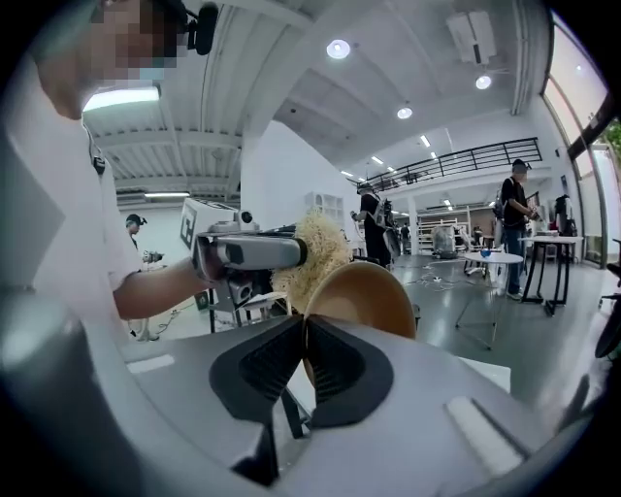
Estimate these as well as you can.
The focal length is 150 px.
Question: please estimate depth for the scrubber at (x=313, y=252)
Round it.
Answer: The scrubber at (x=313, y=252) sits about 12 centimetres away.

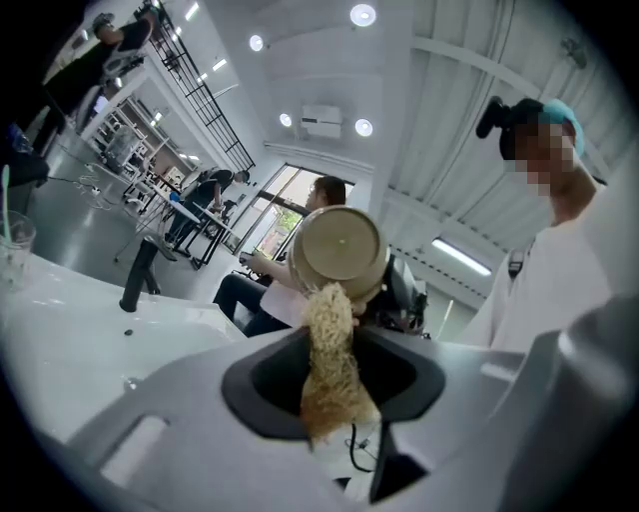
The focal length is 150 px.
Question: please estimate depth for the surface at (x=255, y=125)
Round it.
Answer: The surface at (x=255, y=125) sits about 487 centimetres away.

